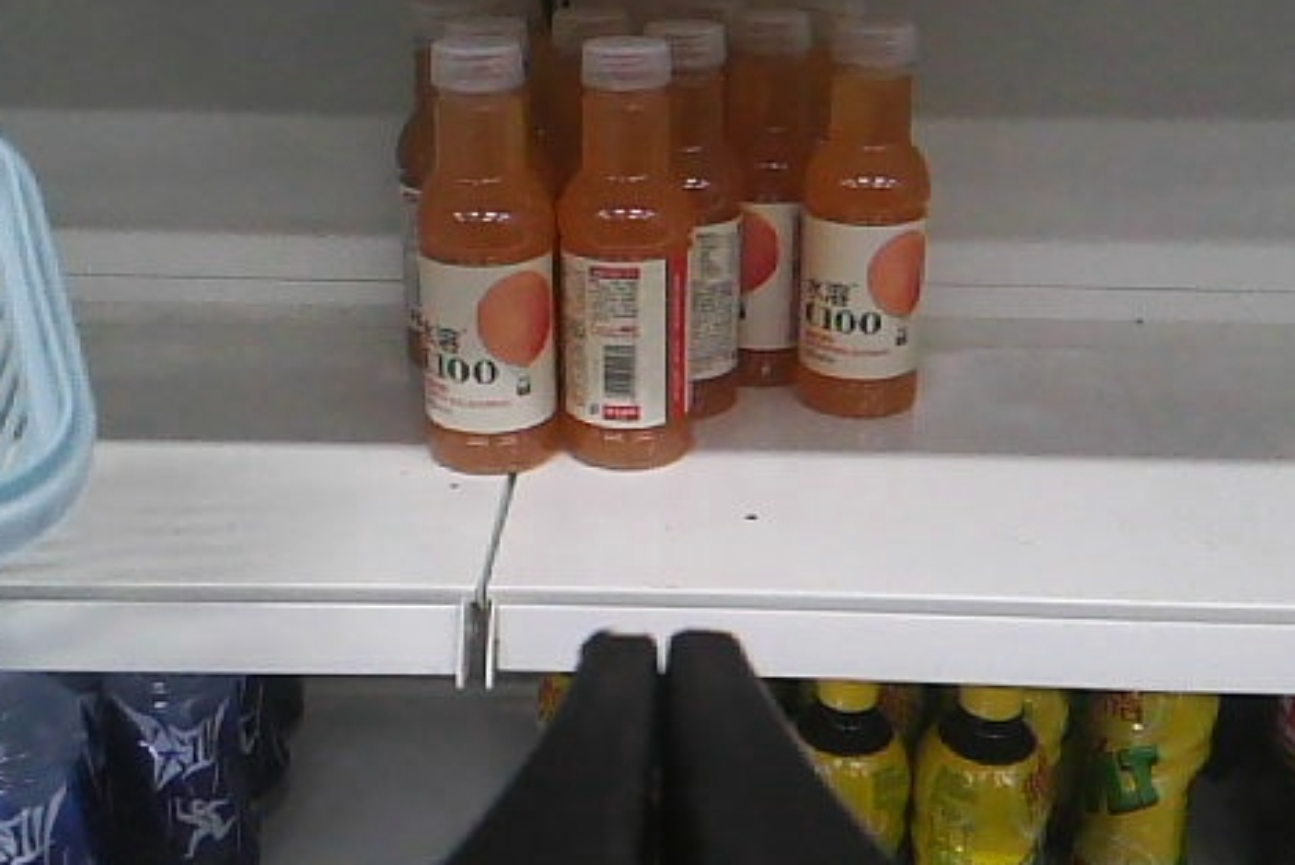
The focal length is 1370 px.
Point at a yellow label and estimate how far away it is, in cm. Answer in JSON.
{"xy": [1147, 739], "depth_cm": 73.1}
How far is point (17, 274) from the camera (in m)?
0.44
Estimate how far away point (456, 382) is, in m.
0.63
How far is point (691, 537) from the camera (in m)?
0.60
